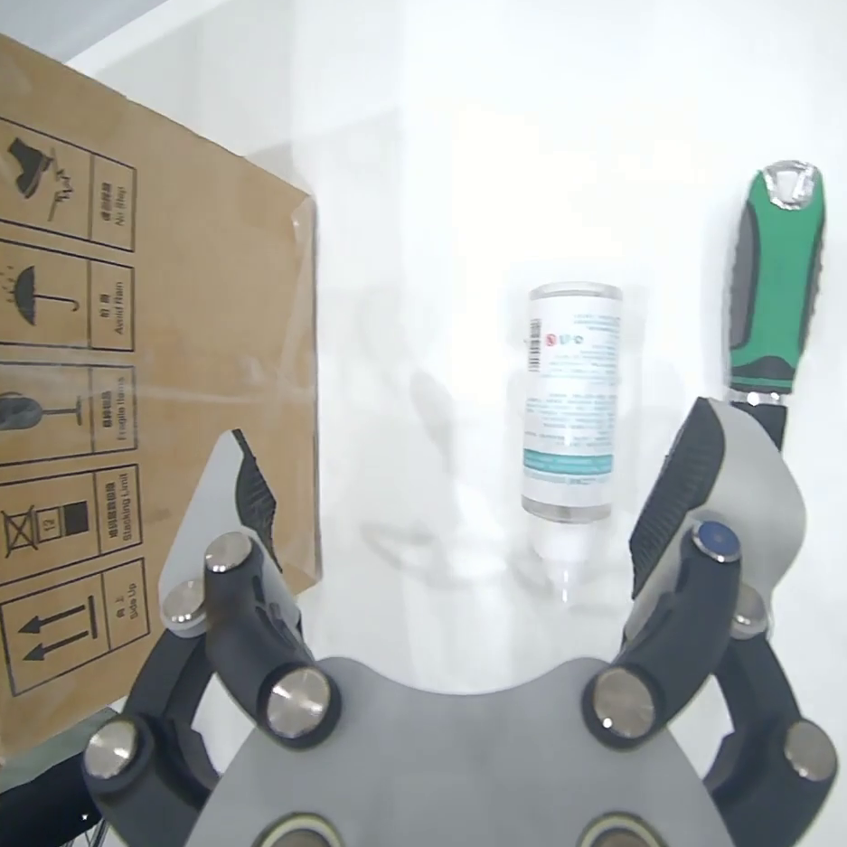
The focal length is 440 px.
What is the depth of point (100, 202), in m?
0.149
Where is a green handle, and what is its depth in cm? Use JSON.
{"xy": [782, 225], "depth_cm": 15.1}
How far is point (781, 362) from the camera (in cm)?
15.7
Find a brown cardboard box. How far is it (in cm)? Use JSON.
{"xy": [116, 281], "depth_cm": 15.6}
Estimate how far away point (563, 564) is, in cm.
21.2
